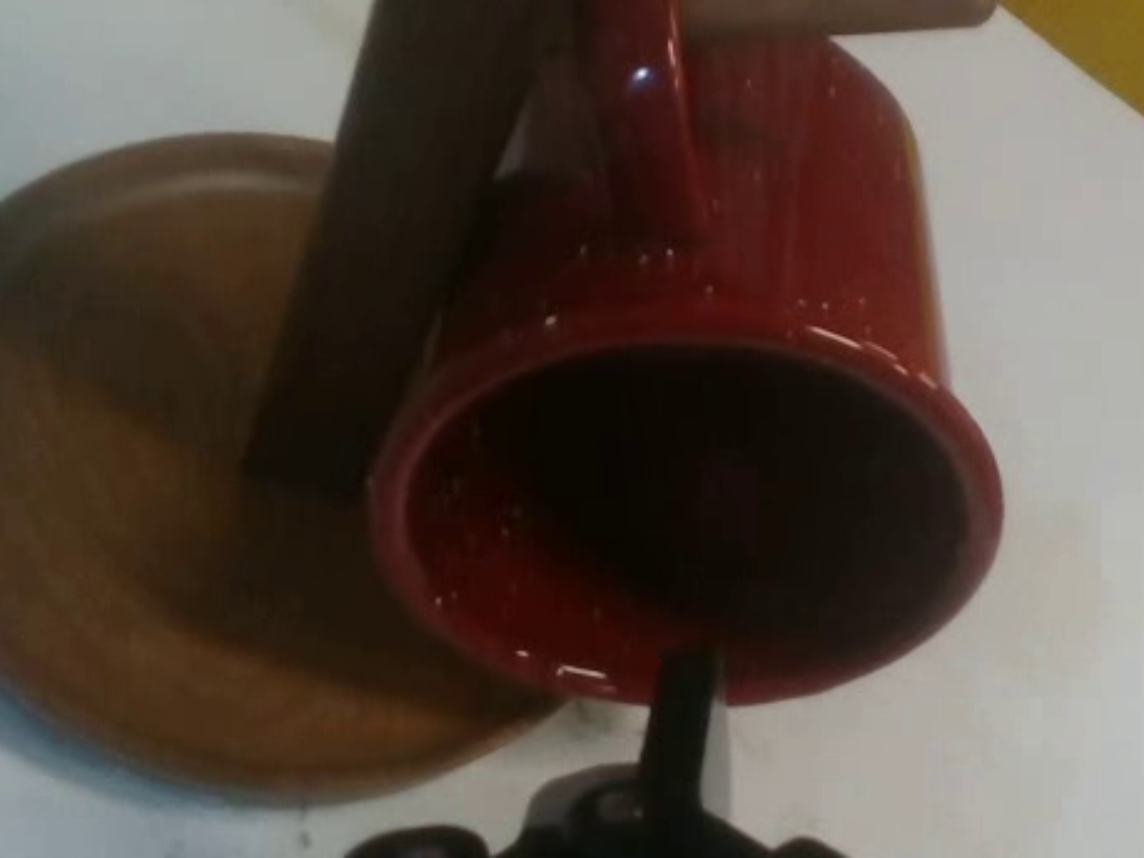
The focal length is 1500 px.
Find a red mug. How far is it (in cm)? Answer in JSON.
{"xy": [679, 432], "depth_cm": 29.8}
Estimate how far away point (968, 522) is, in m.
0.235
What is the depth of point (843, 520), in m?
0.276
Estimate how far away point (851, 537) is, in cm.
27.2
